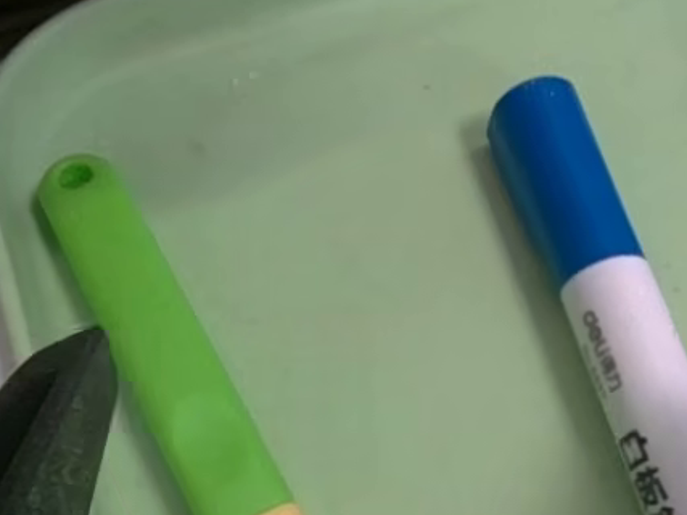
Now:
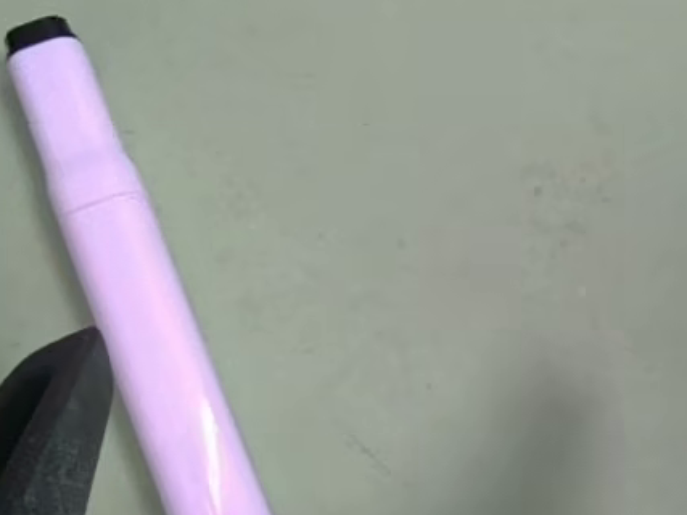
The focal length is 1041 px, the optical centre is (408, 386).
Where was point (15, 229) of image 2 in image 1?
out of view
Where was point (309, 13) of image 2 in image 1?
out of view
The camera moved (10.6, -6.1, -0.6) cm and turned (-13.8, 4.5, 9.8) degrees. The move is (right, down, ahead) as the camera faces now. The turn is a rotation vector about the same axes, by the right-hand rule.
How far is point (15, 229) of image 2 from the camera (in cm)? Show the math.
Match in image 1: out of view, so can't triangulate
Depth by eye ~ 19.1 cm
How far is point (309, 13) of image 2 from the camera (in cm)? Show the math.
Match in image 1: out of view, so can't triangulate
Depth by eye ~ 19.8 cm
